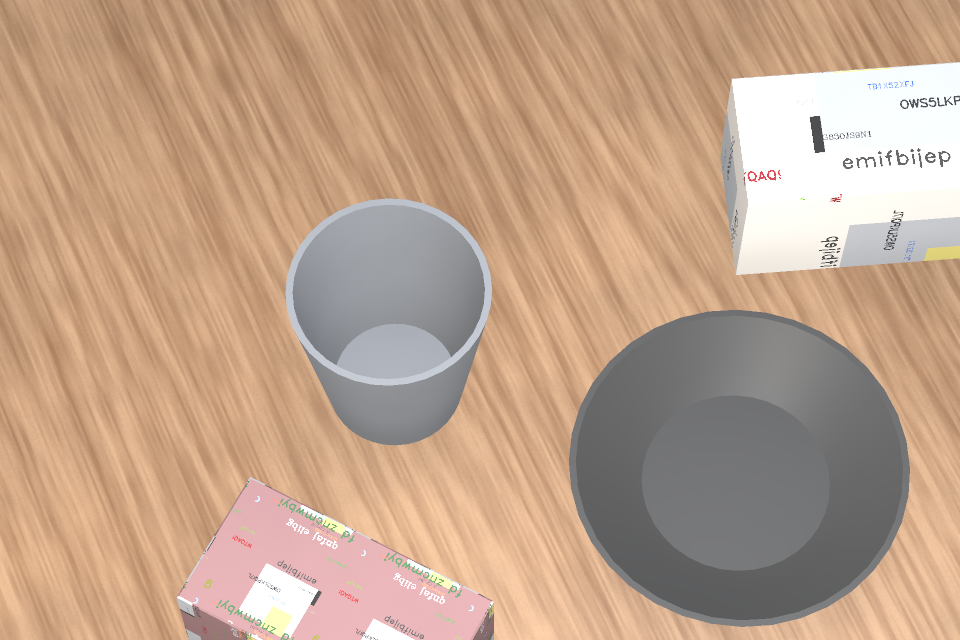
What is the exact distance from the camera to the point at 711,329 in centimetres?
132.7

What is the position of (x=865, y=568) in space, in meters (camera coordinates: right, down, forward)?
(0.166, 0.107, 1.276)

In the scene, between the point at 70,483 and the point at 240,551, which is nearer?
the point at 240,551

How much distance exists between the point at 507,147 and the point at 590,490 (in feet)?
0.60

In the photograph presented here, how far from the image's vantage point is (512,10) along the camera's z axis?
1420mm

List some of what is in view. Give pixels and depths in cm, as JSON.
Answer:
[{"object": "plate", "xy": [739, 468], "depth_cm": 131.7}]

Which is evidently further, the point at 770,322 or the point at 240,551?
the point at 770,322

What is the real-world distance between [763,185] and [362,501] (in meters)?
0.23

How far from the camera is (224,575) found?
1.22 metres

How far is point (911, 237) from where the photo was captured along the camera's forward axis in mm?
1339

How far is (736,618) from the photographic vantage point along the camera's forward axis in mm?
1267

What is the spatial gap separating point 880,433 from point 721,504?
0.251ft

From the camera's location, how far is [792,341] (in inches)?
52.15

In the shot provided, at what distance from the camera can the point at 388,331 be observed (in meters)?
1.34

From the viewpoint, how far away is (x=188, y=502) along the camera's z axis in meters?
1.32

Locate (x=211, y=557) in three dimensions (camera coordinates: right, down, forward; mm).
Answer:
(-111, 98, 1227)

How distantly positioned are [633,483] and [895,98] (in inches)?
8.11
